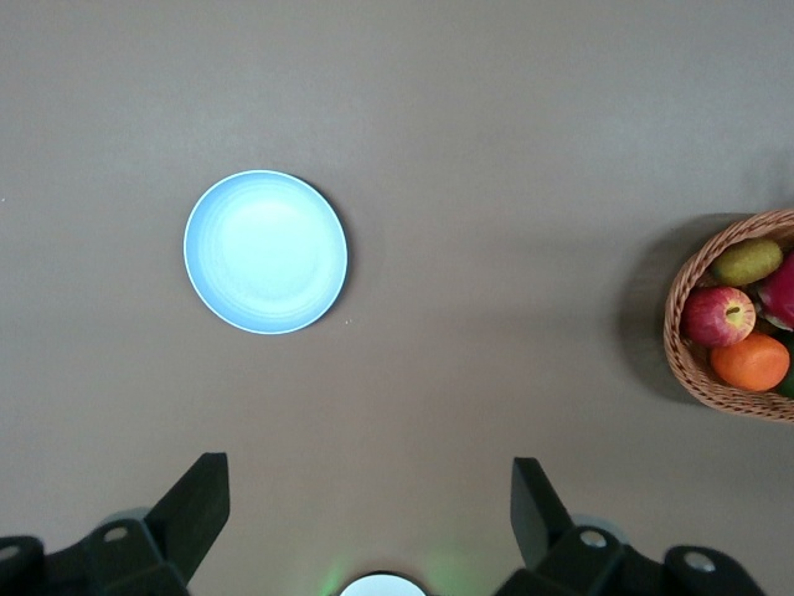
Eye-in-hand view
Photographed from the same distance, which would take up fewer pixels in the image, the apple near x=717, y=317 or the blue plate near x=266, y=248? the apple
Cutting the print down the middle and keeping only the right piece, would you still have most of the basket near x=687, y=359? yes
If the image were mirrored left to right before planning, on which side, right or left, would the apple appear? left
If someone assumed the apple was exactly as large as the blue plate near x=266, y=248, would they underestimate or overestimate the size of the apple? overestimate
